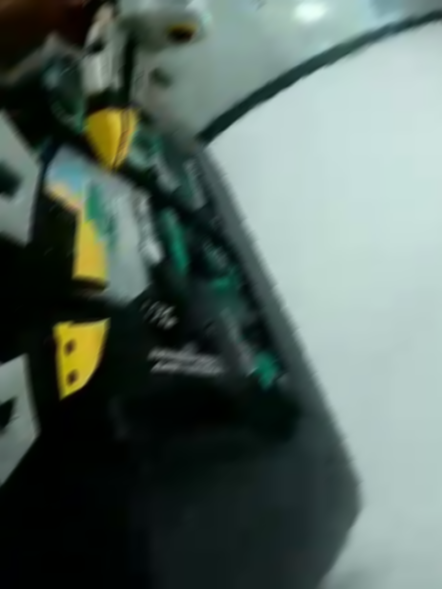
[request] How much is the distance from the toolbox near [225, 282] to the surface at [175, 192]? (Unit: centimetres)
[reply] 14.0 cm.
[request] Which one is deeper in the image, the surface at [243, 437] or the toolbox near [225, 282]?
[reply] The toolbox near [225, 282].
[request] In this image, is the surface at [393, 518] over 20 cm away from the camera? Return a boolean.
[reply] True
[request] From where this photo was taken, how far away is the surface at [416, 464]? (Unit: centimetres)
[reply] 38.4 cm.
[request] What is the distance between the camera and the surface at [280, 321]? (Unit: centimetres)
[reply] 54.7 cm.
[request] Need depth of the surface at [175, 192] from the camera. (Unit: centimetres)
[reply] 37.1 cm.
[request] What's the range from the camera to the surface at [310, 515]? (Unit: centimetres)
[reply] 24.5 cm.
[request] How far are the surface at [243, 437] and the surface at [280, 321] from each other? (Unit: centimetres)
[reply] 35.4 cm.
